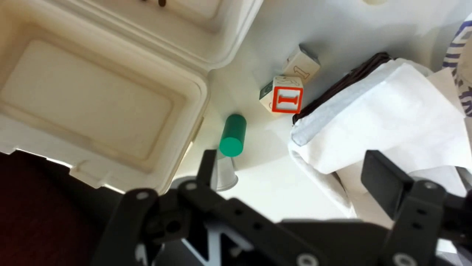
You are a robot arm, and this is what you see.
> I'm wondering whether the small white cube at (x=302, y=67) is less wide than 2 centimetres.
No.
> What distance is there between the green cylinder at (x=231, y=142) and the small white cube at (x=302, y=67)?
11.4 centimetres.
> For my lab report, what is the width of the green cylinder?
2.7 centimetres.
